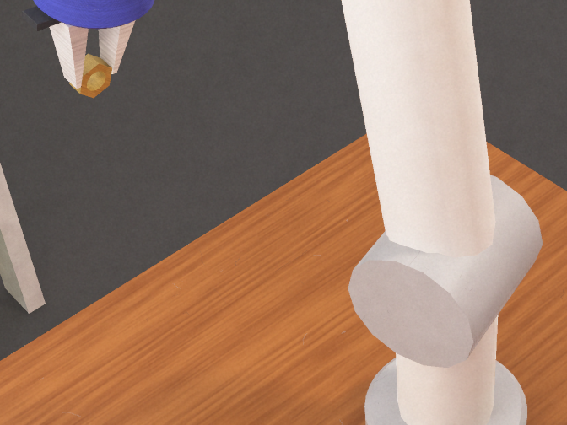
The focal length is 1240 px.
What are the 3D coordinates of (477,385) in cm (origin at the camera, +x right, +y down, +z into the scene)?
(12.7, 11.4, 81.5)

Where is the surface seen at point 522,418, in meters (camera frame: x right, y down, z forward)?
(0.166, 0.143, 0.859)

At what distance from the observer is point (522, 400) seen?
0.871m

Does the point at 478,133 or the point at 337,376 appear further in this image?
the point at 337,376

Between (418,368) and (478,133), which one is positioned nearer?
(478,133)

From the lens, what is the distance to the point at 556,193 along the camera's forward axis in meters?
1.068

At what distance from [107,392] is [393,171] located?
1.177 feet

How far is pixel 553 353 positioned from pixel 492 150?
239 mm

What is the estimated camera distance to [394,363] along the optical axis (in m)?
0.903

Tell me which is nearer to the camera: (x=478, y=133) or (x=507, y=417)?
(x=478, y=133)

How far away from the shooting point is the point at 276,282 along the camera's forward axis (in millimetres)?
1020

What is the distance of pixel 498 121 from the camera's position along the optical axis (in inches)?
102.47

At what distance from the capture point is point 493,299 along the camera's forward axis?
74.2 centimetres

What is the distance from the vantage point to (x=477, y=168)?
27.70 inches

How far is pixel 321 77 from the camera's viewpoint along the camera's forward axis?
9.073ft

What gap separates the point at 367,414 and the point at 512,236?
19.2 centimetres
